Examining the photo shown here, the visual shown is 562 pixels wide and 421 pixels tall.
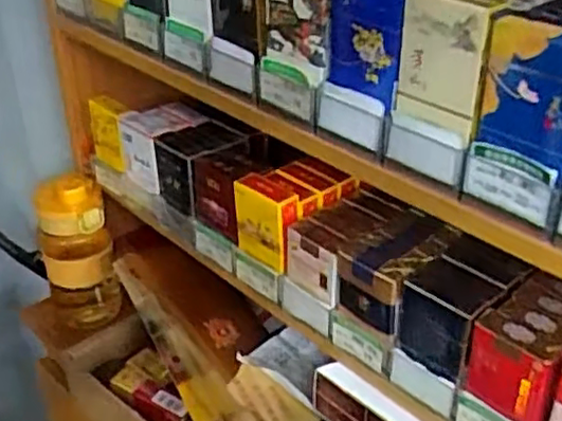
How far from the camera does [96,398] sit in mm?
667

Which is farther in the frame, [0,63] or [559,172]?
[0,63]

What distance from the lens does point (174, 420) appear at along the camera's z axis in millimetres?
645

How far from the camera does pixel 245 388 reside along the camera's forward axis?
2.124 ft

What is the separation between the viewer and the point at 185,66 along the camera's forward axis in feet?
1.924

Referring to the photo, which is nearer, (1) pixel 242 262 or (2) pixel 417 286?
(2) pixel 417 286

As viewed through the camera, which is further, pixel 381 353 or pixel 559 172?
pixel 381 353

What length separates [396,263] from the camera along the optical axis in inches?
19.44

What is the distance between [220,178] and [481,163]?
0.273m

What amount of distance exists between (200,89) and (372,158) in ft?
0.587

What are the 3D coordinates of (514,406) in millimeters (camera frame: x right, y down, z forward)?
(153, 128, 437)

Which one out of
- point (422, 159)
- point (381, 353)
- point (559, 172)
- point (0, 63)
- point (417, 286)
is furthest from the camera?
point (0, 63)

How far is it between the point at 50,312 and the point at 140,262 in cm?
16.3

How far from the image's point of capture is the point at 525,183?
0.375 meters

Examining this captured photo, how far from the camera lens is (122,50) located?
25.31 inches

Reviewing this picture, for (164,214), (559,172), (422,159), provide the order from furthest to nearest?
(164,214) > (422,159) > (559,172)

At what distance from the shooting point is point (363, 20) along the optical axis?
16.95 inches

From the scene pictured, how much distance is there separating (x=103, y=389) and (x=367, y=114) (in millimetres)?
393

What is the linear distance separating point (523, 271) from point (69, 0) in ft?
1.673

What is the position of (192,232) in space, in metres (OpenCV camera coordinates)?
(-0.085, 0.021, 0.663)

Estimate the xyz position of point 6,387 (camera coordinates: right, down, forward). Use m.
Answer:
(-0.464, 0.302, 1.191)

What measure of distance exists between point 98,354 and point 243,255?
215mm

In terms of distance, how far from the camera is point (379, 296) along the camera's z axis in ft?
1.623
